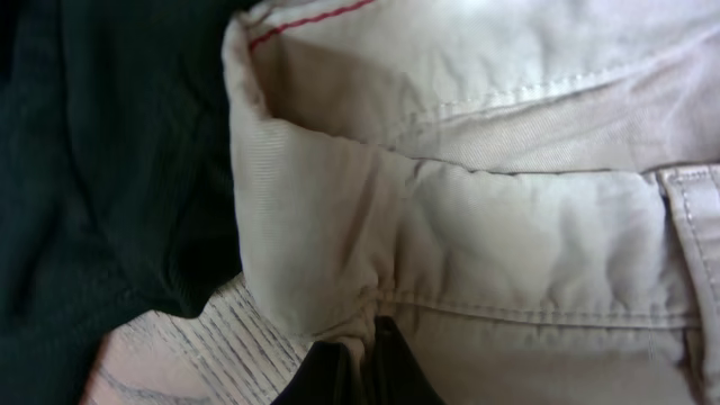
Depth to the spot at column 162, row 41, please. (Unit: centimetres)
9.3
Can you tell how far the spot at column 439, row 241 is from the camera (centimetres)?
10.4
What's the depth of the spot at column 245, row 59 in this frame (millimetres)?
94
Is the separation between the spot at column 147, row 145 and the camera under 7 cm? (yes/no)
no
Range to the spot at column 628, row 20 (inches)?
3.7
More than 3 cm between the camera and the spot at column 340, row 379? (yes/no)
yes
